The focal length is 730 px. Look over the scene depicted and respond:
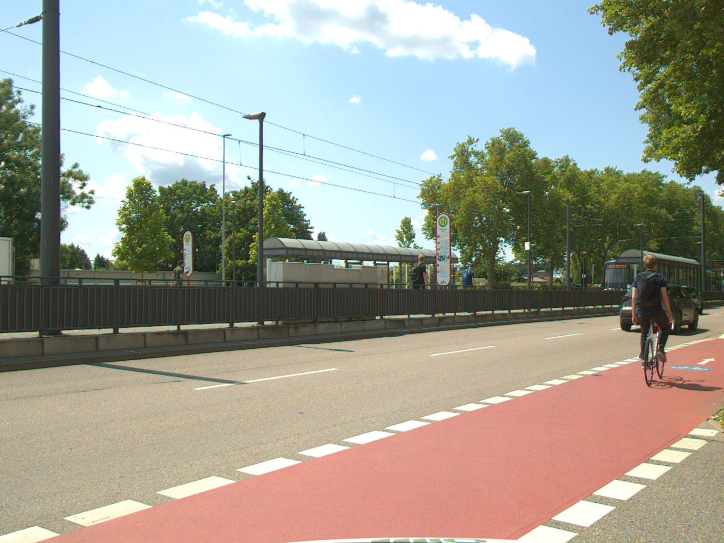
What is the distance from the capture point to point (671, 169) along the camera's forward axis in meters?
26.7

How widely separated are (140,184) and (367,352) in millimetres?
40045

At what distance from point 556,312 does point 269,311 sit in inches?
692

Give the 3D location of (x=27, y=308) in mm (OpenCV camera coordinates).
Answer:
(-5372, 564, 11977)

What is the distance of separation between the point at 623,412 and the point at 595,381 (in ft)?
8.32

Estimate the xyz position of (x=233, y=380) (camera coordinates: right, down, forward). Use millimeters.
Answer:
(-1832, 1483, 10519)

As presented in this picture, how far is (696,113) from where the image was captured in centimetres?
2852

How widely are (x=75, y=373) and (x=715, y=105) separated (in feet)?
77.1

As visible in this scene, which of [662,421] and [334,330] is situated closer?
[662,421]

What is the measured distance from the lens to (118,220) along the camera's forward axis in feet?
167

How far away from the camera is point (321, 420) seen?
775 centimetres

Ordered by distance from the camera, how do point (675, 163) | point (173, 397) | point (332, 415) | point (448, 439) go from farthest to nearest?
point (675, 163) > point (173, 397) > point (332, 415) > point (448, 439)

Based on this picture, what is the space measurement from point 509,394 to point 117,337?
7.22 m

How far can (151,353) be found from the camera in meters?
13.1

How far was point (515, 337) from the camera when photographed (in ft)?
63.2

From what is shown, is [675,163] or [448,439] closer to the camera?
[448,439]

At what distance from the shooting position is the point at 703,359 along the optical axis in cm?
1403

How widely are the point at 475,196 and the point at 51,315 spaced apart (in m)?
66.2

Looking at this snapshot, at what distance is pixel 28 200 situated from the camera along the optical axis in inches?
2204

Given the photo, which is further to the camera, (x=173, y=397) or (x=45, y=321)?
(x=45, y=321)

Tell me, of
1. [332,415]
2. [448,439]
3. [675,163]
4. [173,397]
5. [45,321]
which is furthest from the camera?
[675,163]

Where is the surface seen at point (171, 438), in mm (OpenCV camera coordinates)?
(-1736, 1451, 6739)

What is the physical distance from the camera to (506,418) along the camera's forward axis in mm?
7905
